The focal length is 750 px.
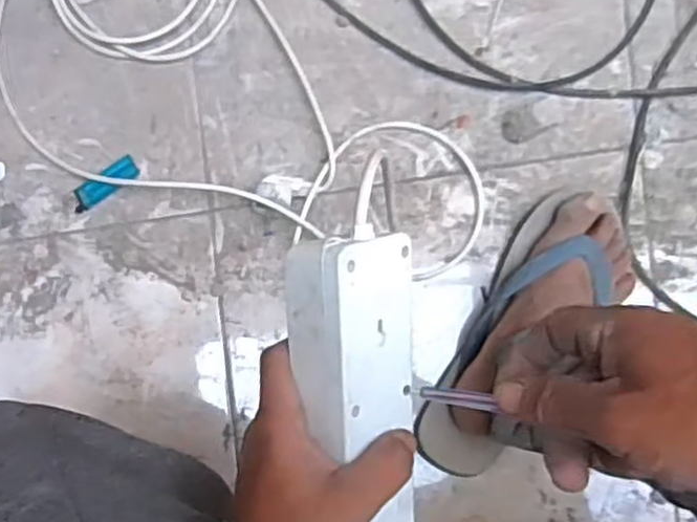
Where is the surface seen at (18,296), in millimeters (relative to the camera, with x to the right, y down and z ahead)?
(-343, 33, 738)

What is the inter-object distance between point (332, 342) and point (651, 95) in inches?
21.49

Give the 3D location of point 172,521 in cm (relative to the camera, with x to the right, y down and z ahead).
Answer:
(-10.1, 15.1, 41.0)

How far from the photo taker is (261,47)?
79.3 cm

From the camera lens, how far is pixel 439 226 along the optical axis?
2.562 ft

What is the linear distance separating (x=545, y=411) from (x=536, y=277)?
39.0 centimetres

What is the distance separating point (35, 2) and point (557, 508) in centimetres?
72.0

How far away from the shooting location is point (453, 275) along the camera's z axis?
771 mm

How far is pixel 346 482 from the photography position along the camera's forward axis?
36.3 cm

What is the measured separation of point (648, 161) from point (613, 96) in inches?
2.65

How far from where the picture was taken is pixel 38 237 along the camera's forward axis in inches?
29.57

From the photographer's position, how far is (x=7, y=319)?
73.3 centimetres

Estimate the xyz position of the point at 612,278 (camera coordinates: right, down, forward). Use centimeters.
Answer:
(22.1, 2.4, 74.5)

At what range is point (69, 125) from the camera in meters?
0.769

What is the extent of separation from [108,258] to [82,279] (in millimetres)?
35

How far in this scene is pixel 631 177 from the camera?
80.1 cm

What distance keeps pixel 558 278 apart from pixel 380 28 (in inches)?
11.46

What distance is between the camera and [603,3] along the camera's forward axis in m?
0.821
